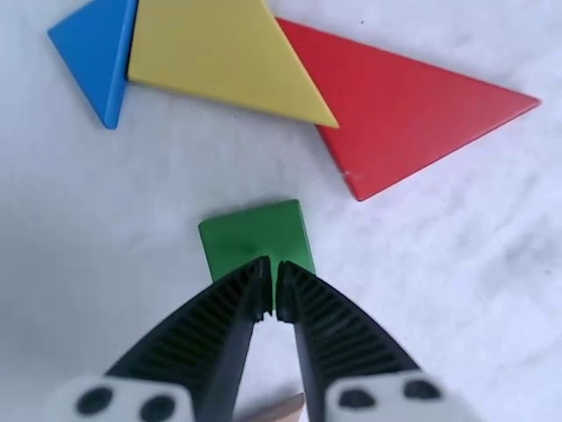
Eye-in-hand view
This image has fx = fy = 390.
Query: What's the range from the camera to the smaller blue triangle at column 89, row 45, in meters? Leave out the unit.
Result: 0.122
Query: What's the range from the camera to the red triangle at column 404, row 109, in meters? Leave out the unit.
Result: 0.128
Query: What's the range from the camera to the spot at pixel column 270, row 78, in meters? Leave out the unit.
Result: 0.123
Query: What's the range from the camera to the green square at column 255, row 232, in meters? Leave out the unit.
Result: 0.135
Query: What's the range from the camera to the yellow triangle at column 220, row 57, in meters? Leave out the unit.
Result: 0.122
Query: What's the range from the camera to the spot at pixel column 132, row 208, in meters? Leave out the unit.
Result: 0.136
